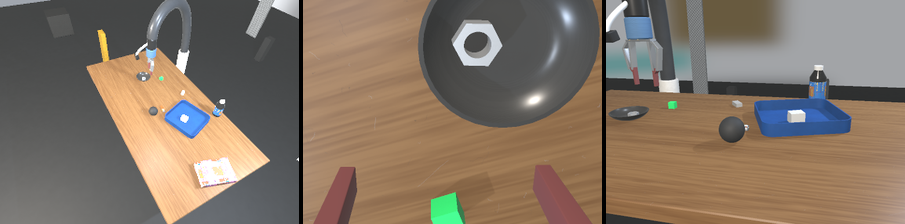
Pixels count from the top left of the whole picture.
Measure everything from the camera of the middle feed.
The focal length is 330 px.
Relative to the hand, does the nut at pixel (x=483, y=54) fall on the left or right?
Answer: Right
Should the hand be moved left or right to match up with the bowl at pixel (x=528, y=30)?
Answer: Right
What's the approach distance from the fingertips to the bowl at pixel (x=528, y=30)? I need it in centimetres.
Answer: 8.7 centimetres
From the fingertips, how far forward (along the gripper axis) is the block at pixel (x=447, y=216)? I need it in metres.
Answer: 0.071 metres
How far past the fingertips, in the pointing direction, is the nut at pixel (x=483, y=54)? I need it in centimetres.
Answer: 7.8 centimetres
